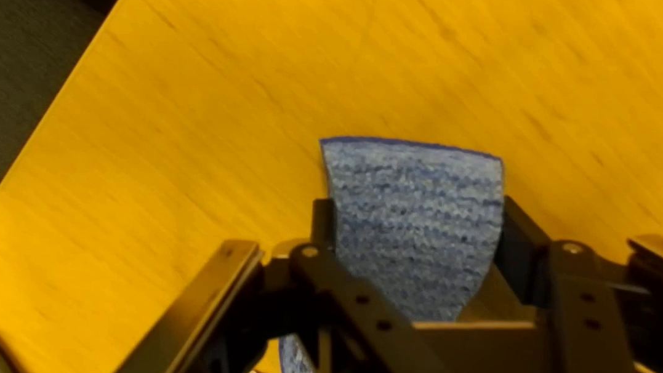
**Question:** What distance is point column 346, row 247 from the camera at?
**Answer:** Around 6.3in

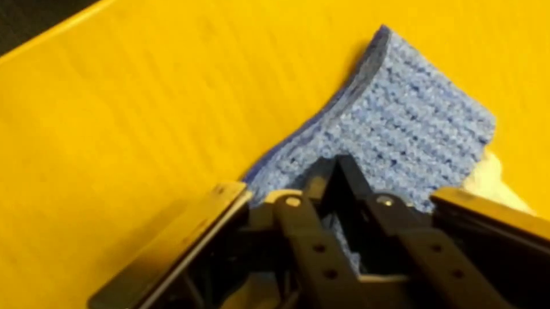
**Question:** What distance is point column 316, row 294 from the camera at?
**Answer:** Around 3.3in

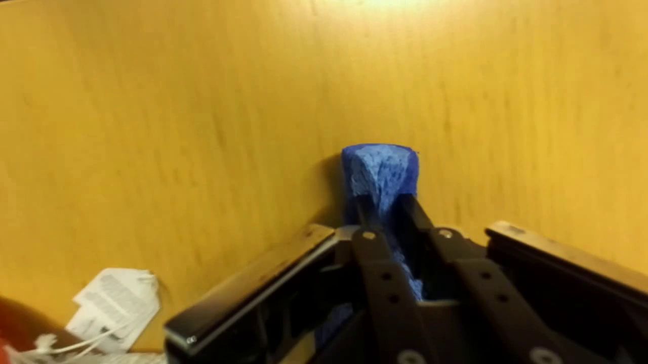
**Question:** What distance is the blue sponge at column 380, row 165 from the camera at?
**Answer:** Around 6.3in

